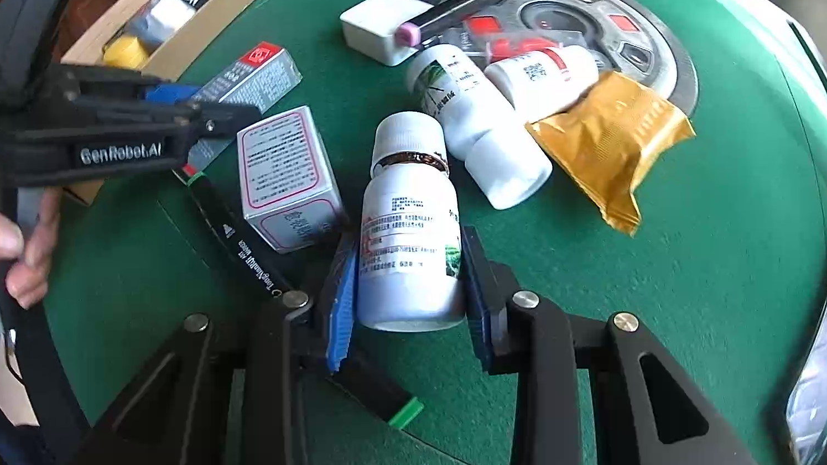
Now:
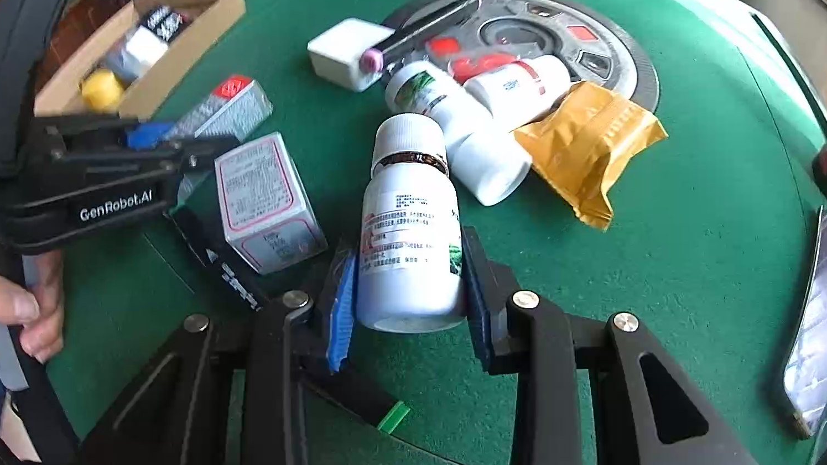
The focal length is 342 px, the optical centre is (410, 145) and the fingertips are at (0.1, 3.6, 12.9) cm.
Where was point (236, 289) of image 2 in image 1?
[252, 268]
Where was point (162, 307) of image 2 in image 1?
[174, 279]
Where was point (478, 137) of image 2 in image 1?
[494, 134]
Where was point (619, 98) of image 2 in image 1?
[648, 93]
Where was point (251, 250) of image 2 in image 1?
[270, 228]
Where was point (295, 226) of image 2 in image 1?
[318, 206]
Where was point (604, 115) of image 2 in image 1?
[634, 110]
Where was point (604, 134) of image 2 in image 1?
[634, 131]
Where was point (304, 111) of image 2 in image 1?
[334, 83]
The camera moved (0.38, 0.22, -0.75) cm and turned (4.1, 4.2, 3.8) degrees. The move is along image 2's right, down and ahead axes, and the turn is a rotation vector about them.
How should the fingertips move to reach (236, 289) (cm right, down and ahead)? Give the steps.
Same point in image 1: (252, 268)
Lens distortion: too large to triangulate
Estimated depth ≈ 11.6 cm
Right of the camera ≈ -7.0 cm
Down from the camera ≈ 5.8 cm
Offset = (right, down, depth) - fingertips = (-7.0, 5.8, 11.6) - (0.1, 3.6, 12.9) = (-7.1, 2.2, -1.3) cm
Between the fingers? no
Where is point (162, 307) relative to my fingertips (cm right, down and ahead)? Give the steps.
Same point in image 1: (174, 279)
Lens distortion: too large to triangulate
Estimated depth ≈ 11.9 cm
Right of the camera ≈ -12.1 cm
Down from the camera ≈ 7.9 cm
Offset = (right, down, depth) - fingertips = (-12.1, 7.9, 11.9) - (0.1, 3.6, 12.9) = (-12.2, 4.3, -1.0) cm
Between the fingers? no
